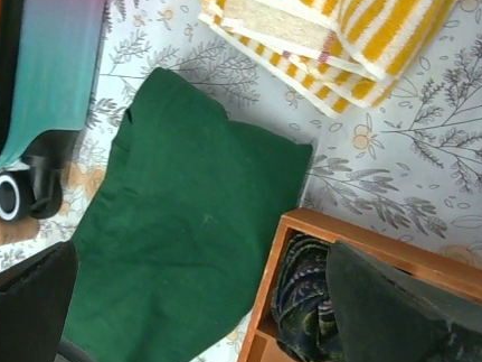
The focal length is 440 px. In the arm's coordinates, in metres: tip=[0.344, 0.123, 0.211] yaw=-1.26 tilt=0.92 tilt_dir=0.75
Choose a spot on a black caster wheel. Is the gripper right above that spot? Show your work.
Black caster wheel: at (12, 195)
Spot straight below the gripper: (337, 201)
Offset right in the picture ≈ -0.314 m
Offset up in the picture ≈ -0.003 m
Picture right, in the arm's axes = (cos(yaw), sin(yaw)) = (cos(-1.26), sin(-1.26)) = (0.306, -0.952)
Picture up, in the arm's axes = (-sin(yaw), cos(yaw)) = (0.952, 0.306)
Move = offset right × picture right + offset up × picture up = -0.314 × (0.306, -0.952) + (-0.003) × (0.952, 0.306) = (-0.099, 0.298) m
Goal = tip + move = (0.344, 0.123) + (-0.099, 0.298) = (0.245, 0.421) m
Length of the move = √((-0.099)² + 0.298²) = 0.314 m
Lined up (within 0.02 m)? 0.314 ≥ 0.02, so no
